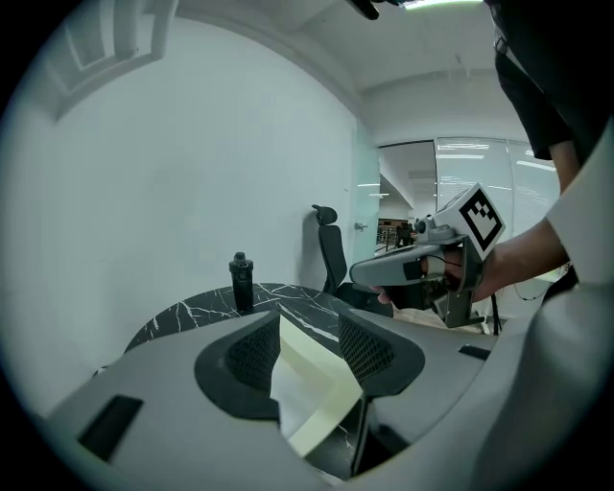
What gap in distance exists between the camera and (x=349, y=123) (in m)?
1.491

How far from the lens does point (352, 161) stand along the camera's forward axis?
1599mm

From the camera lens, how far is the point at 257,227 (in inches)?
36.38

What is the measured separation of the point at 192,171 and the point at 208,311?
26.85 inches

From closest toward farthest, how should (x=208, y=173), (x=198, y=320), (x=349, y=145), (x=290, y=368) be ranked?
(x=290, y=368) → (x=198, y=320) → (x=208, y=173) → (x=349, y=145)

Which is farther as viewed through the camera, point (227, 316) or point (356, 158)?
point (356, 158)

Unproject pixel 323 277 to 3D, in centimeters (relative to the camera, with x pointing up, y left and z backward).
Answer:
(-37.8, -18.1, -147.9)

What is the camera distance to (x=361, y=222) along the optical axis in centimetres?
181.8

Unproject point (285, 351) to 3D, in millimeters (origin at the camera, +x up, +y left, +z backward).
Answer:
(-291, 56, -325)

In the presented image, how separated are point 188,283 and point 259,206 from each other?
2.070ft

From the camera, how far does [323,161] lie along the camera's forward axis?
4.146 feet

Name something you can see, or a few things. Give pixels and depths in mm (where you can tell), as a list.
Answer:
- sheet (288, 385)
- folder (326, 369): 261 mm

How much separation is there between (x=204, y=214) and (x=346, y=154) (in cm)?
157.6

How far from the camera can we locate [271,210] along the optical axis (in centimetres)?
97.4

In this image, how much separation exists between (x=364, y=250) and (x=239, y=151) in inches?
72.51

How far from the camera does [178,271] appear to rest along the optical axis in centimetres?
61.2

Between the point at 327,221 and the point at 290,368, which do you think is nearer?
the point at 290,368

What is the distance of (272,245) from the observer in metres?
1.029
